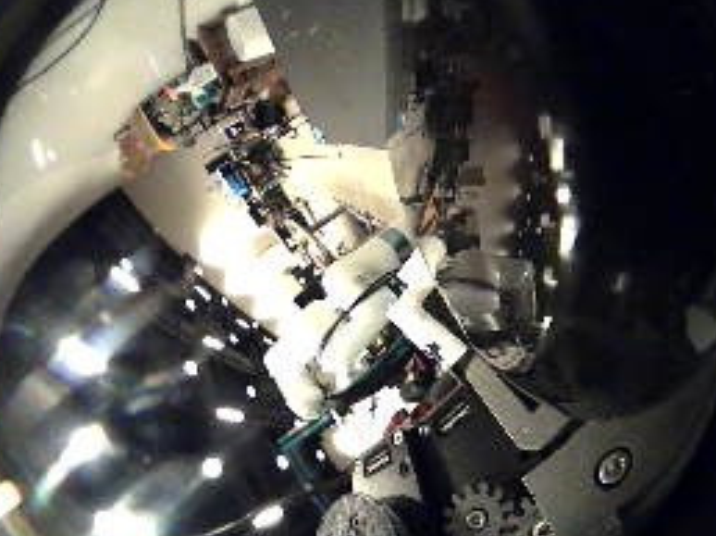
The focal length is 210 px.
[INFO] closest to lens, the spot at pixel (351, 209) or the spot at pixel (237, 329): The spot at pixel (351, 209).
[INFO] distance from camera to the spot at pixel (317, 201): 347 cm.
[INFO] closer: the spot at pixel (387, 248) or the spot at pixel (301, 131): The spot at pixel (387, 248).
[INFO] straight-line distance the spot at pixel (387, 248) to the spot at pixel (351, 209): 230 cm.
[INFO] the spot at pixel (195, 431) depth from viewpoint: 212 cm.
